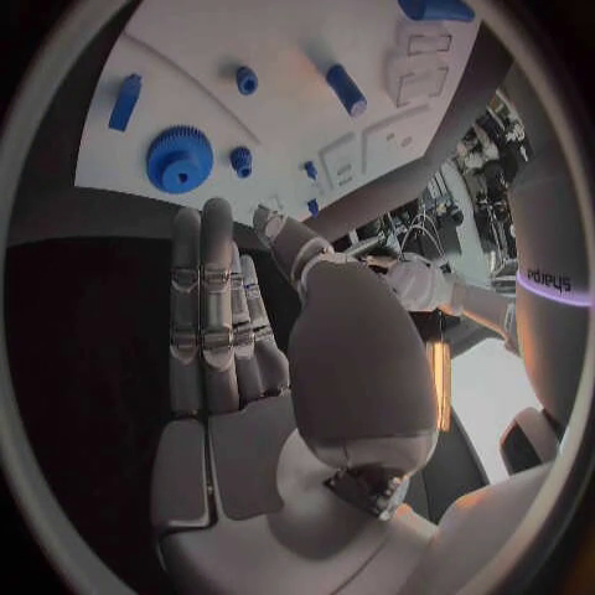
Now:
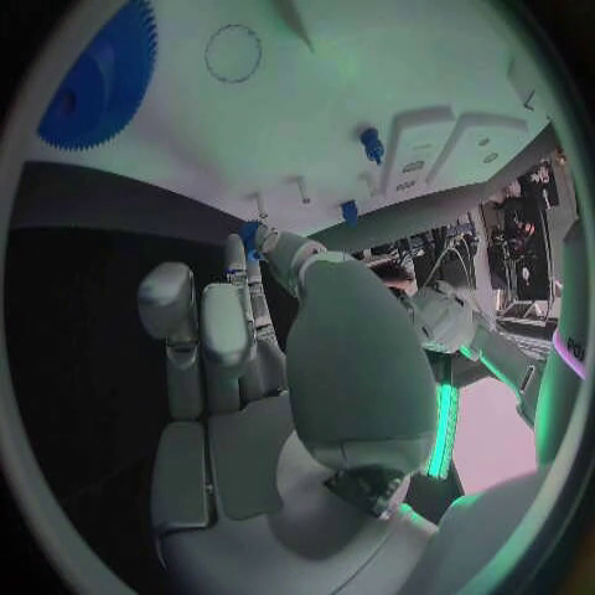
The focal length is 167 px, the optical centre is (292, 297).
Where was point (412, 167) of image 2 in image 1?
[344, 170]
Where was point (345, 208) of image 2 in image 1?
[310, 205]
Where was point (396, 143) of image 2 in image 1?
[325, 163]
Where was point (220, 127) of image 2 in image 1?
[233, 181]
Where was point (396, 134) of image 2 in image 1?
[323, 159]
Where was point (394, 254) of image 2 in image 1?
[381, 236]
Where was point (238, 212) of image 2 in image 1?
[241, 221]
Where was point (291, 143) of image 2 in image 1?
[267, 180]
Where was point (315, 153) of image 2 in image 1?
[280, 181]
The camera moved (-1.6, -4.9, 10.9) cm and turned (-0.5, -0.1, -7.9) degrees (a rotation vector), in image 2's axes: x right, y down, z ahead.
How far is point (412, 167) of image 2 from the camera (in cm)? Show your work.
In image 1: (344, 170)
Lens distortion: too large to triangulate
Depth: about 12.7 cm
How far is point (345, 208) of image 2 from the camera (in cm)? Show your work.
In image 1: (310, 205)
Lens distortion: too large to triangulate
Depth: about 20.3 cm
